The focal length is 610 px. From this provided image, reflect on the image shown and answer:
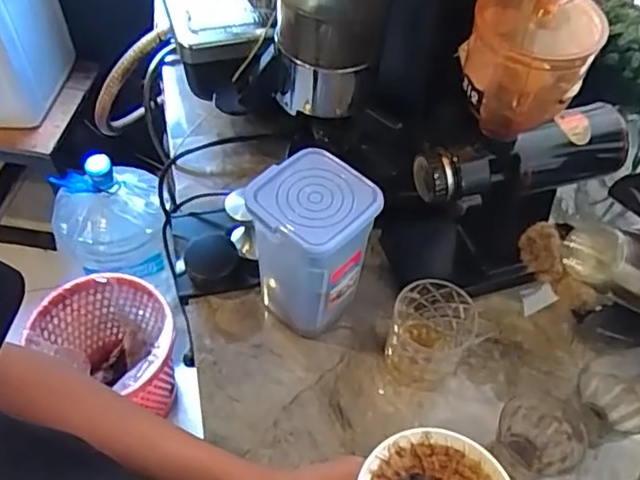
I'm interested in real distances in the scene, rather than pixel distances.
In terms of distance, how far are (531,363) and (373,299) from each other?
0.190m

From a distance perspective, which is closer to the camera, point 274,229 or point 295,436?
point 274,229

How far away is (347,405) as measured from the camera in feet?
2.128

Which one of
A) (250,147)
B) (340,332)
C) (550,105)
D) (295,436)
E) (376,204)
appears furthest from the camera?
(250,147)

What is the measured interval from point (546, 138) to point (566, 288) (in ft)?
0.507

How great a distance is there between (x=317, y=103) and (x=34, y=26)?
1.052 m

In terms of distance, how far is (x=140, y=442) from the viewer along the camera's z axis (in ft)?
1.590

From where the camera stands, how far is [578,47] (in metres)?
0.489

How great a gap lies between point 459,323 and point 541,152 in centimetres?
20.0

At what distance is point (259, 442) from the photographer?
63.3cm

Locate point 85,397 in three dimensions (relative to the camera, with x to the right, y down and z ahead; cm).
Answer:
(-18.1, 12.2, 47.3)

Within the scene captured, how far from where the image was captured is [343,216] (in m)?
0.572

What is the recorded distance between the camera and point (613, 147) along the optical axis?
64.6 centimetres

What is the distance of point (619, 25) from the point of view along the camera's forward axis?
837mm

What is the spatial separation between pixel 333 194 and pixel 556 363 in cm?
32.9

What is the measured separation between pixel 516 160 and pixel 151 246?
1049 millimetres

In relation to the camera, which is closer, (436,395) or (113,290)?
(436,395)

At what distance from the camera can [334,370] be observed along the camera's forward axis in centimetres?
67.7

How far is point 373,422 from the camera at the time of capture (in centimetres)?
64.6

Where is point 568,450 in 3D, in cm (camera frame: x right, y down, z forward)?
(24.6, 20.9, 61.2)

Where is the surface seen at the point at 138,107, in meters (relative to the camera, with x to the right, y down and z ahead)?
(-0.322, -0.234, 1.084)

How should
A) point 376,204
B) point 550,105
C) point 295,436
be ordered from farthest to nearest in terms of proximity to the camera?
1. point 295,436
2. point 376,204
3. point 550,105

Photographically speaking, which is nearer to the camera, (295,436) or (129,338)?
(295,436)
